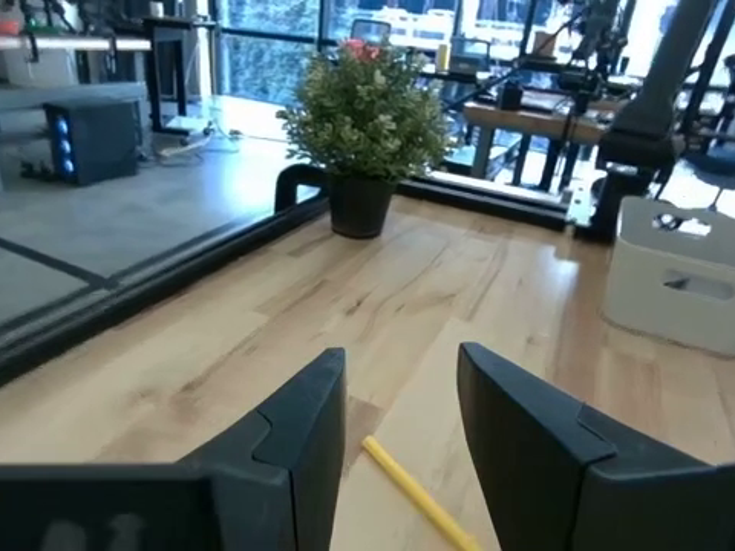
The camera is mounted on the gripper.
Measured from the camera, pixel [434, 357] is 399 millimetres away.
Straight-line distance, pixel [71, 97] to pixel [434, 357]: 3812 millimetres.
Of the two, pixel [322, 473] and pixel [28, 150], the one nearest the camera is pixel [322, 473].
Along the camera's viewing axis, pixel [179, 46] is 4341 millimetres out.
